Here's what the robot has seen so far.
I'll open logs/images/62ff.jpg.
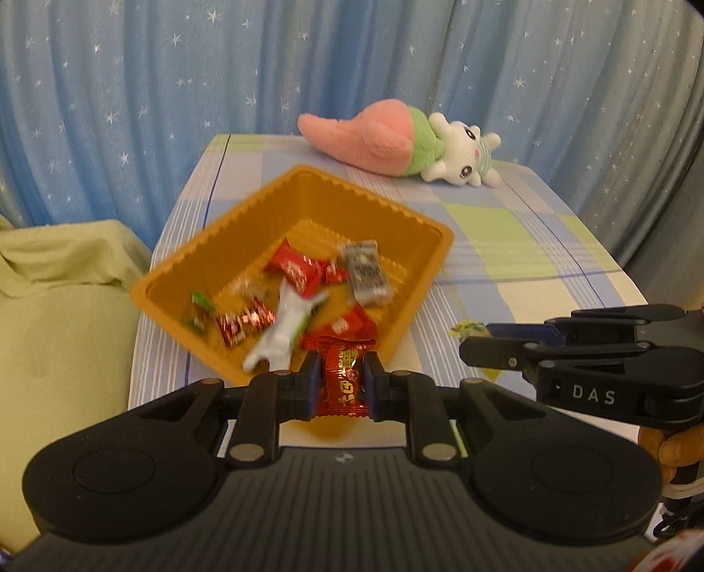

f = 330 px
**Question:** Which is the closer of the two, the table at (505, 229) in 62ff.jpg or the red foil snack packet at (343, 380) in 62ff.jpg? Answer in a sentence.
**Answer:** The nearer to the camera, of the table at (505, 229) in 62ff.jpg and the red foil snack packet at (343, 380) in 62ff.jpg, is the red foil snack packet.

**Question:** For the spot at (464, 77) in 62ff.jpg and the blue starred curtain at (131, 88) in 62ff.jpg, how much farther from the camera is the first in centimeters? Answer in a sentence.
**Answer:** Relative to the blue starred curtain at (131, 88) in 62ff.jpg, the spot at (464, 77) in 62ff.jpg is further back by 14.7 cm.

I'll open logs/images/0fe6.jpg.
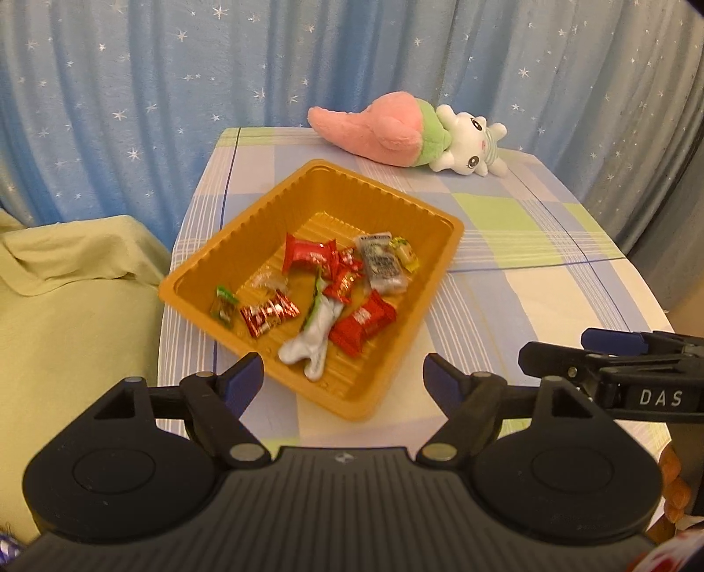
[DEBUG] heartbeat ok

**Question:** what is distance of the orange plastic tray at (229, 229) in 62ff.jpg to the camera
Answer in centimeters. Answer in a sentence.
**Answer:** The estimated depth of the orange plastic tray at (229, 229) in 62ff.jpg from the camera is 31.7 cm.

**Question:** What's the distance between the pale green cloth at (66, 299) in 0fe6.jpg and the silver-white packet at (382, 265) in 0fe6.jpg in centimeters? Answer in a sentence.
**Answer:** The pale green cloth at (66, 299) in 0fe6.jpg and the silver-white packet at (382, 265) in 0fe6.jpg are 85.8 cm apart.

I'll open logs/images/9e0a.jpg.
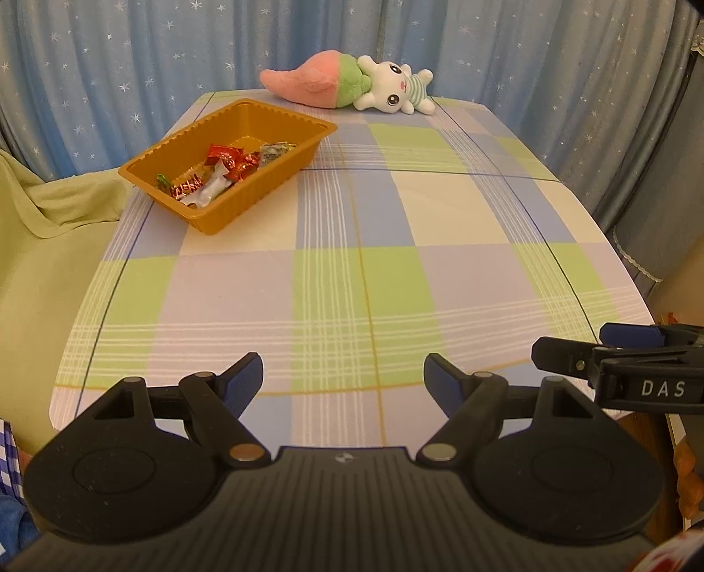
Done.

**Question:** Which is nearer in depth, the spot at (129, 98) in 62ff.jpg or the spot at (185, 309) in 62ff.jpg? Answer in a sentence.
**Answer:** Between the spot at (129, 98) in 62ff.jpg and the spot at (185, 309) in 62ff.jpg, the one closer to the camera is the spot at (185, 309) in 62ff.jpg.

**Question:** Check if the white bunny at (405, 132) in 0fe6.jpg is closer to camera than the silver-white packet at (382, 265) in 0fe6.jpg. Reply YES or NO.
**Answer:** NO.

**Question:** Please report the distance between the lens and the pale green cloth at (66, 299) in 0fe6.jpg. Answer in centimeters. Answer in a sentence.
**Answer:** The camera is separated from the pale green cloth at (66, 299) in 0fe6.jpg by 66.0 cm.

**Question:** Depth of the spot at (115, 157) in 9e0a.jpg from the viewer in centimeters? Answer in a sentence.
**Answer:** The camera depth at the spot at (115, 157) in 9e0a.jpg is 89.1 cm.

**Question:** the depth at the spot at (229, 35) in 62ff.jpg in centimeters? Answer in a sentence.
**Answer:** From the lens, the spot at (229, 35) in 62ff.jpg is about 49.5 cm away.

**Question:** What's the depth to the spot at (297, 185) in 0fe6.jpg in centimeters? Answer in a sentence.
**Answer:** From where the picture was taken, the spot at (297, 185) in 0fe6.jpg is about 38.3 cm away.

